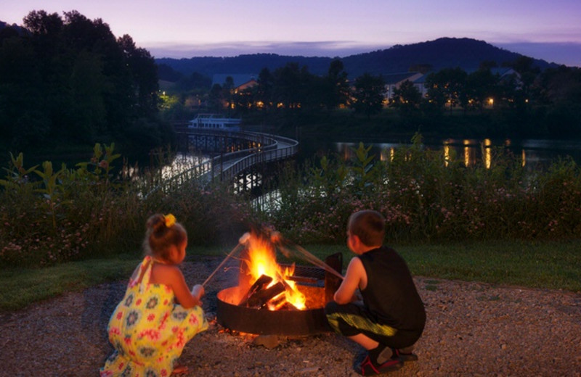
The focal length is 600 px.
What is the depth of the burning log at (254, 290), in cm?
473.4
